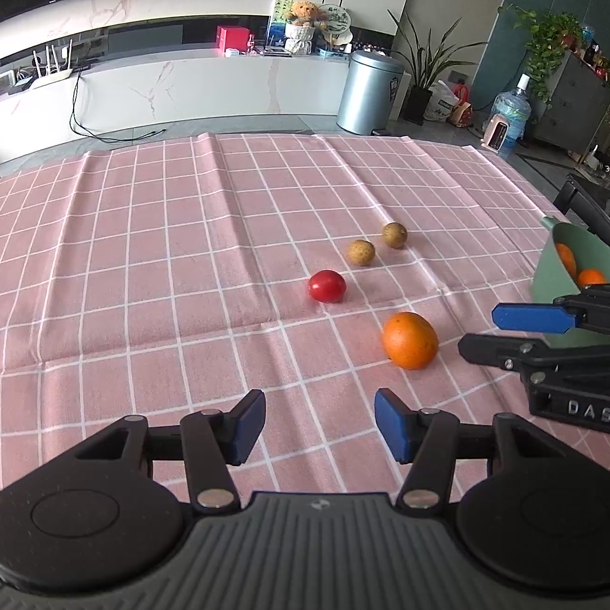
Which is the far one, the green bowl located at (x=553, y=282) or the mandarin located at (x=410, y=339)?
green bowl

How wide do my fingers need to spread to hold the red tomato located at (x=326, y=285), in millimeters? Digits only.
30

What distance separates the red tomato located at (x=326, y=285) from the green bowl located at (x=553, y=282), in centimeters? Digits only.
22.0

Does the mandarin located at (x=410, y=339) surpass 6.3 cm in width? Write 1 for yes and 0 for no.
0

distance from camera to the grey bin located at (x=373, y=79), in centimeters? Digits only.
130.1

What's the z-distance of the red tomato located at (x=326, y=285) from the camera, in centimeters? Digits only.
27.7

